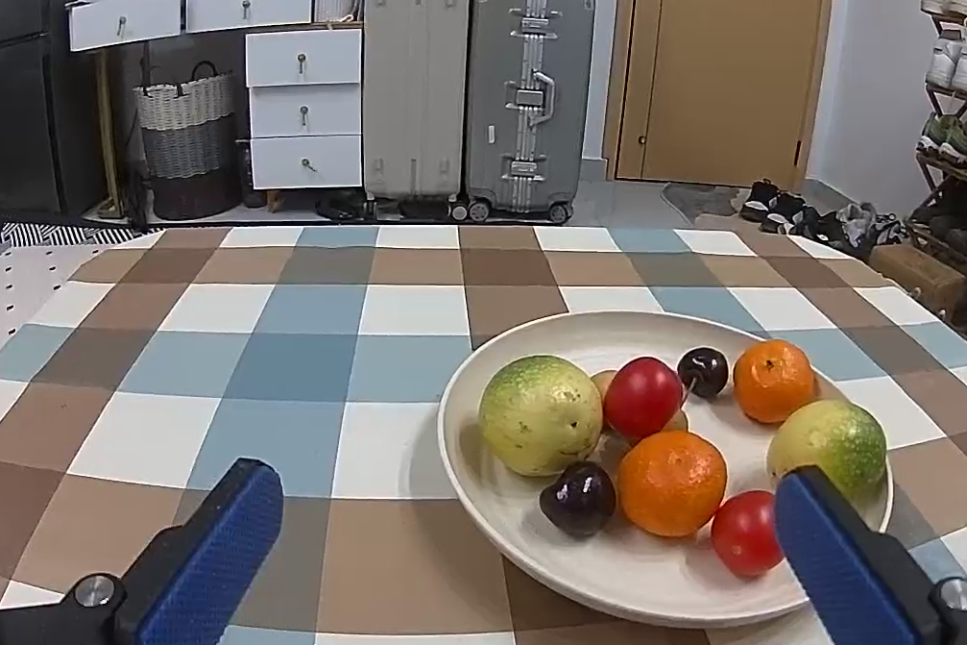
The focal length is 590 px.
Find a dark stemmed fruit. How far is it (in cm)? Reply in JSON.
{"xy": [578, 504], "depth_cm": 25.2}
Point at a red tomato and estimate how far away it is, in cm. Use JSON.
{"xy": [743, 533], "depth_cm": 23.1}
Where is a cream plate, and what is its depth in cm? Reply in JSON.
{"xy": [631, 573], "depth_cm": 24.3}
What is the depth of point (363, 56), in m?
1.927
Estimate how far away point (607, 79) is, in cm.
270.9
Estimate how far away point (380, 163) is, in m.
2.102
